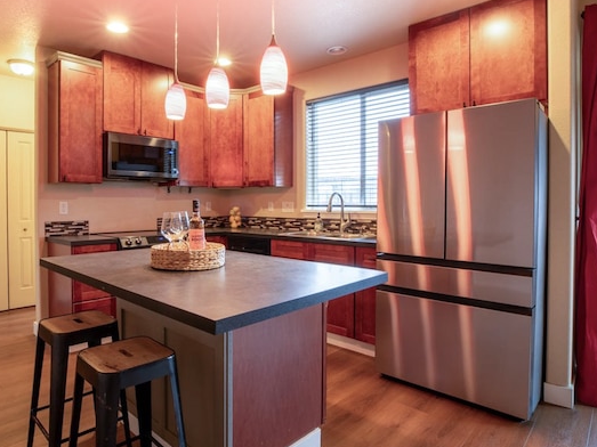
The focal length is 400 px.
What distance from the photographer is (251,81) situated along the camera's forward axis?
183 inches

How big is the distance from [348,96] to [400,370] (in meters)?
2.57

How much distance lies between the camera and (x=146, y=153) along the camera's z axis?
3744 millimetres

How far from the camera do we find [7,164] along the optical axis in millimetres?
4355

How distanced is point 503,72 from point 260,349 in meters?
2.37

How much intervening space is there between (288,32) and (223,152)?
1614mm

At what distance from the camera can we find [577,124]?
101 inches

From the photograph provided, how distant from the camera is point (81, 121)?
3.40 meters

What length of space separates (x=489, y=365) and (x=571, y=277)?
73cm

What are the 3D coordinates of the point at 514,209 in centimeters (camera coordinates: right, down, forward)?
(121, -8, 230)

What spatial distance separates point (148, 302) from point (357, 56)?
3.33 metres

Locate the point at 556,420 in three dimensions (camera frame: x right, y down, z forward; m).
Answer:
(1.45, 1.10, 2.35)

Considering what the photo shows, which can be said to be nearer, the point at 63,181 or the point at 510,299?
the point at 510,299

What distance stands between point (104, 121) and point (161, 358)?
2.81 meters

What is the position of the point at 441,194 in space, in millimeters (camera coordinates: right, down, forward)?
(892, -186, 2538)

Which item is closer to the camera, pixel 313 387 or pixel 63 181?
pixel 313 387

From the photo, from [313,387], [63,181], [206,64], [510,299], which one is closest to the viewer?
[313,387]

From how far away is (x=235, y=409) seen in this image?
158 centimetres

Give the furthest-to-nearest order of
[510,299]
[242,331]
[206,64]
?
[206,64] → [510,299] → [242,331]

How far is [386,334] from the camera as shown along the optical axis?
2.81 meters

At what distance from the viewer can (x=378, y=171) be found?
2.82 metres

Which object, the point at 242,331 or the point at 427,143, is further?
the point at 427,143

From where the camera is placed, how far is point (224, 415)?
60.3 inches
